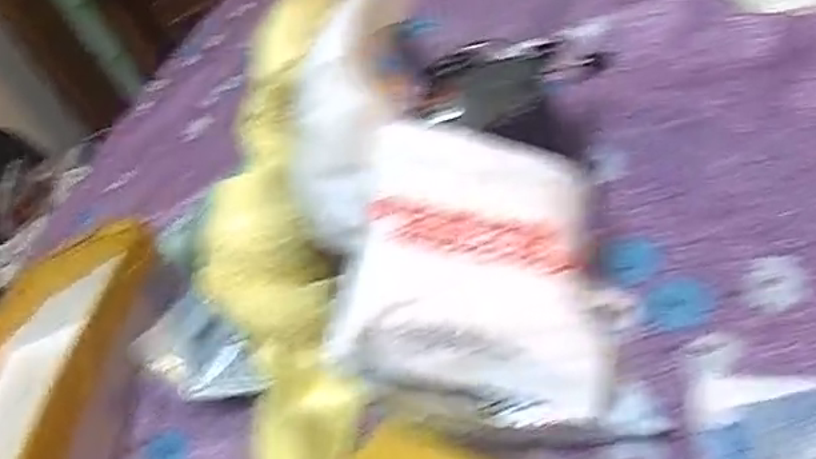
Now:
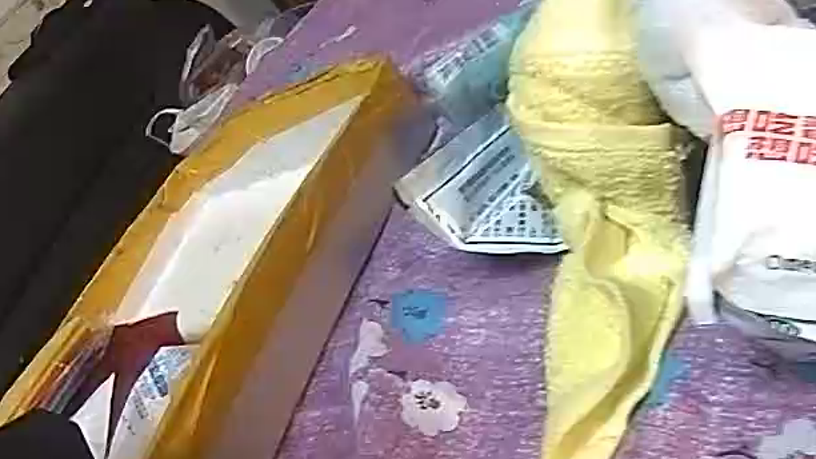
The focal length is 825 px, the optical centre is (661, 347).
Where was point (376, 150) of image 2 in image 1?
[134, 304]
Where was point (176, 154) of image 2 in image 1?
out of view
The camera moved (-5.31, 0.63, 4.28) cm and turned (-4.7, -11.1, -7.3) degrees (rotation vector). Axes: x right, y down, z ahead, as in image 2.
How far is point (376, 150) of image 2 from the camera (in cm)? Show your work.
Same point in image 1: (134, 304)
Lens distortion: too large to triangulate
Estimated depth ≈ 31.2 cm
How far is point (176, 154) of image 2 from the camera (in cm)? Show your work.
Same point in image 1: out of view, so can't triangulate
Estimated depth ≈ 115.7 cm
